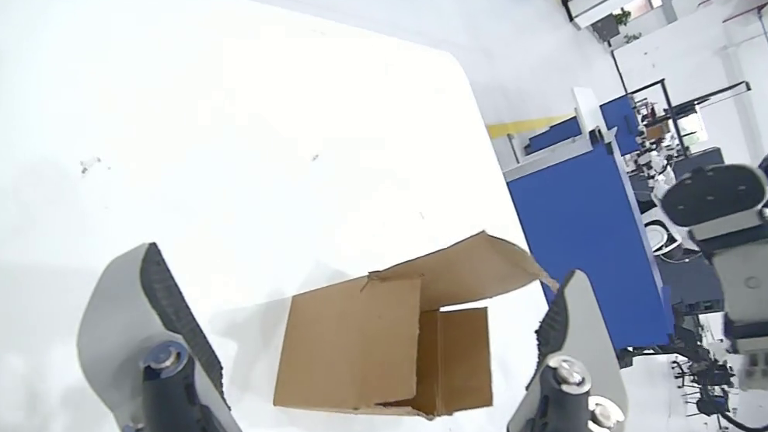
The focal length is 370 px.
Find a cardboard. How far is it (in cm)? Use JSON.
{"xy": [372, 344], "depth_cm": 22.3}
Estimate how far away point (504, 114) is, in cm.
291.3
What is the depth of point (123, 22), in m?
0.231
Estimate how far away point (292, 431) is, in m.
0.259
